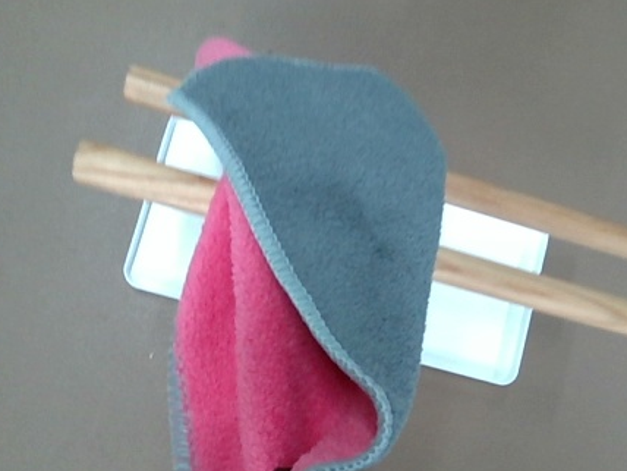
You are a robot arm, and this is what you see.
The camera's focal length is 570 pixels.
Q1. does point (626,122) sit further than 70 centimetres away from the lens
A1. No

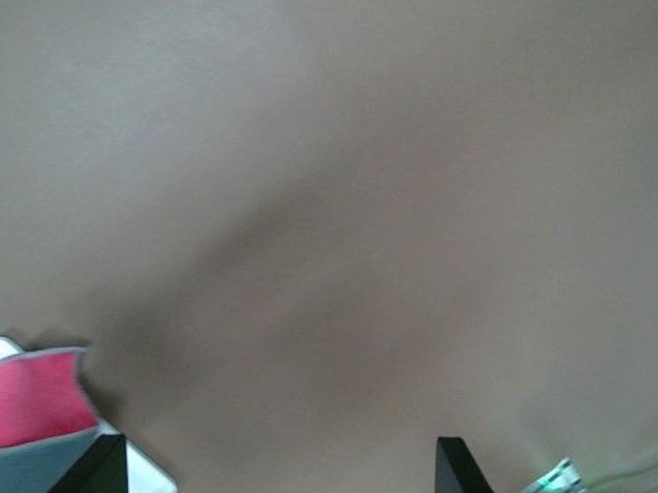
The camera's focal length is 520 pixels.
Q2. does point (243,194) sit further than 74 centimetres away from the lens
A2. No

